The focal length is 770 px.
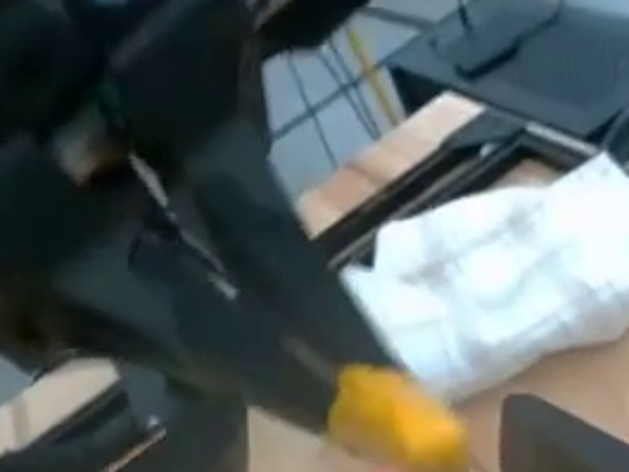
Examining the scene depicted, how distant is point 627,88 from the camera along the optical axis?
104.0cm

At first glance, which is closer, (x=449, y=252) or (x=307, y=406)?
(x=307, y=406)

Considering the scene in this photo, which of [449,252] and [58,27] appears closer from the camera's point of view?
[58,27]

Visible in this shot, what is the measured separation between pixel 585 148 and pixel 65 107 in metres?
0.60

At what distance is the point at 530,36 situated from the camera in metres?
1.26

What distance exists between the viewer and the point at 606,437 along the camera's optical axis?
8.8 cm

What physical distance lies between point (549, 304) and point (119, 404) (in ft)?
1.27

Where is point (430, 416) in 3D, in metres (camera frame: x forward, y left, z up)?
(0.105, -0.016, -0.025)

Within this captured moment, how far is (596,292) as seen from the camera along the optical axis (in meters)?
0.50

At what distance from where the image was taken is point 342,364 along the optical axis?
0.407 feet

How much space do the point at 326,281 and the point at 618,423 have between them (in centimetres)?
41.6

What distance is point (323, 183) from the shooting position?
2.753 ft

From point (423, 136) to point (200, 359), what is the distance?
72.9 centimetres

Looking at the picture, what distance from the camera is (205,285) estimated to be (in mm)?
127

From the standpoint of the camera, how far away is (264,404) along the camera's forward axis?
12.3 cm

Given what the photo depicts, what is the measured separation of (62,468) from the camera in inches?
24.98

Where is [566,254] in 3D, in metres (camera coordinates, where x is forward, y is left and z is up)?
(0.538, -0.176, -0.014)

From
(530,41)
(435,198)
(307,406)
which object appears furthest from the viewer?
(530,41)

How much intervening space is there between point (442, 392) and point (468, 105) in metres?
0.41

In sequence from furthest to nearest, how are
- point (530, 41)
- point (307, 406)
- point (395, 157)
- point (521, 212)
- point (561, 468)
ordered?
1. point (530, 41)
2. point (395, 157)
3. point (521, 212)
4. point (307, 406)
5. point (561, 468)

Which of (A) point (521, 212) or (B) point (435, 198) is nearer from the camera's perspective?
(A) point (521, 212)

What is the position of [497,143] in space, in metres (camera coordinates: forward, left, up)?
(0.735, -0.173, 0.087)
